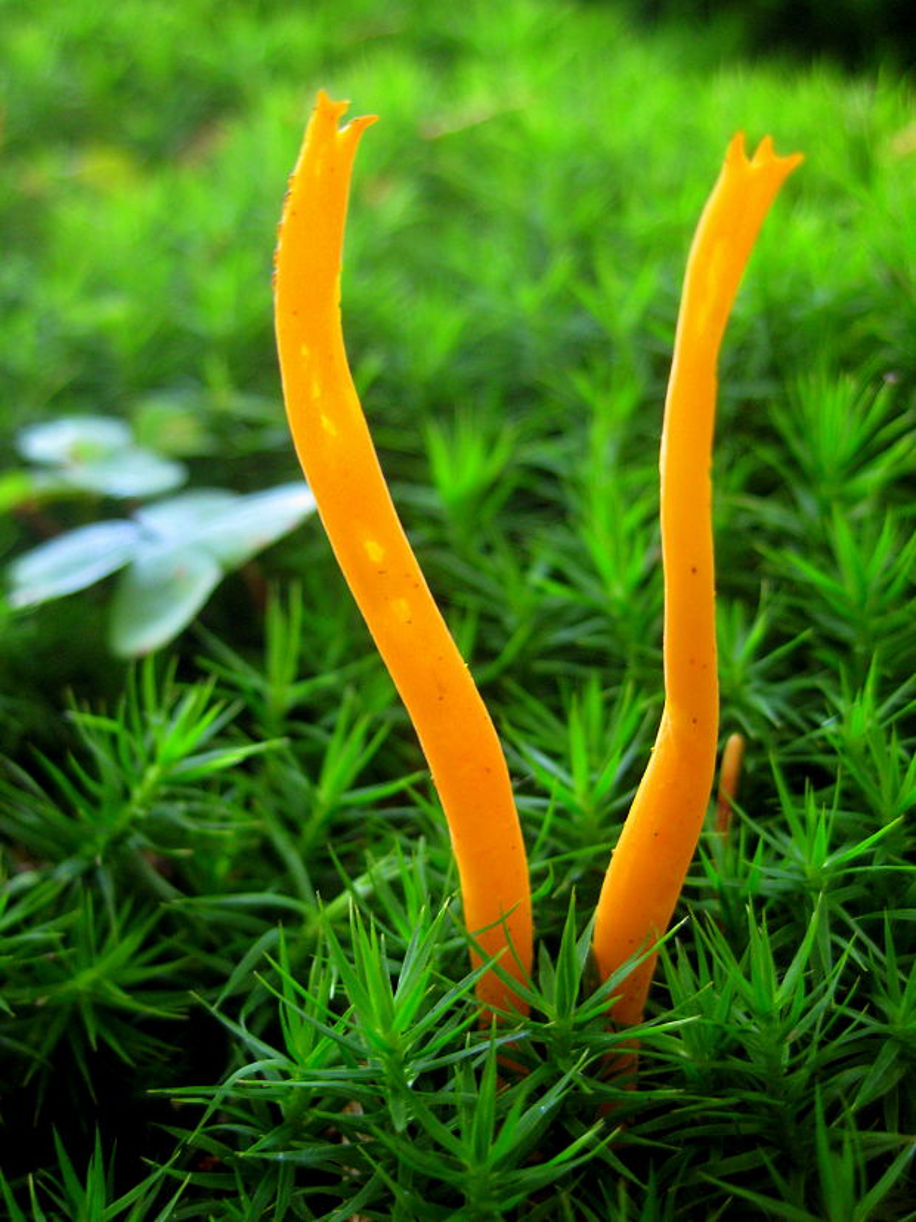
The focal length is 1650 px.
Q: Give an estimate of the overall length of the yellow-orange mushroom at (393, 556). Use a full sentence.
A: The span of the yellow-orange mushroom at (393, 556) along its longest direction is 6.0 centimetres.
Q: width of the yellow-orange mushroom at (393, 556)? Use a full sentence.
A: The width across the yellow-orange mushroom at (393, 556) works out to 0.4 centimetres.
